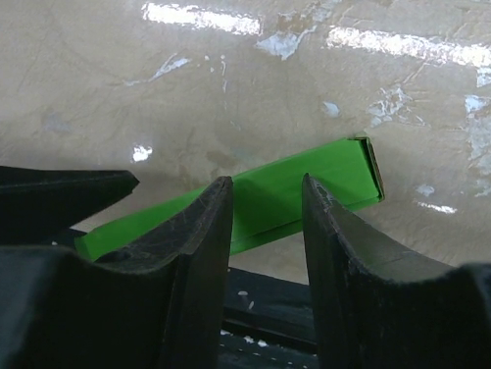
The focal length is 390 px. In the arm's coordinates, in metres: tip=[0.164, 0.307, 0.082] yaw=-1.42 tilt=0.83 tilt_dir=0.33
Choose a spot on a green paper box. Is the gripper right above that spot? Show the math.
Green paper box: pixel (267, 191)
Where the gripper would land: (267, 184)
Gap right in the image ≈ 0.001 m
Gap up in the image ≈ -0.003 m
Image right, in the arm's axes = (cos(yaw), sin(yaw)) = (cos(-1.42), sin(-1.42)) = (0.150, -0.989)
Image up, in the arm's axes = (-sin(yaw), cos(yaw)) = (0.989, 0.150)
Move = gap right * image right + gap up * image up = 0.001 * (0.150, -0.989) + (-0.003) * (0.989, 0.150) = (-0.003, -0.001) m
Target = tip + move = (0.164, 0.307) + (-0.003, -0.001) = (0.161, 0.306) m
Length of the move = sqrt((-0.003)^2 + (-0.001)^2) = 0.003 m
Lined up (within 0.02 m)? 0.003 < 0.02, so yes
